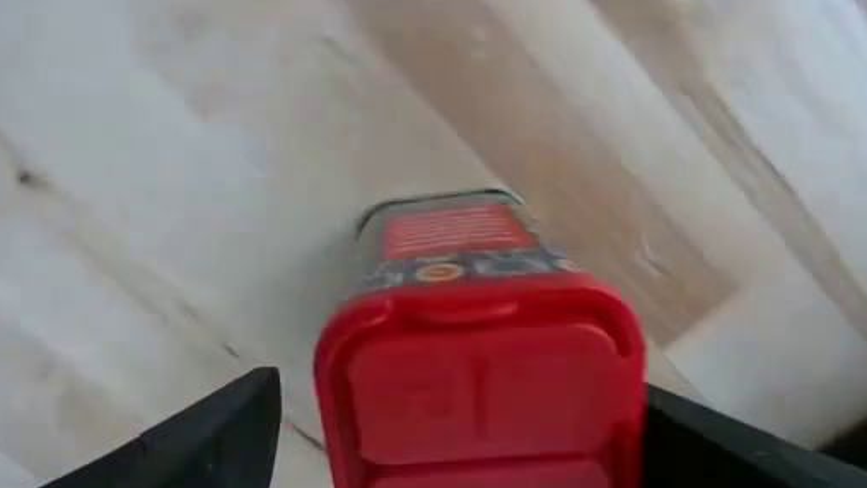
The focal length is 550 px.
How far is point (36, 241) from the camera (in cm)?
15.7
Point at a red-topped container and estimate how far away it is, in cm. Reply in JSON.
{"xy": [480, 355], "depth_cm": 7.3}
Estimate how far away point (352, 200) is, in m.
0.15
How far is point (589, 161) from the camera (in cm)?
14.5
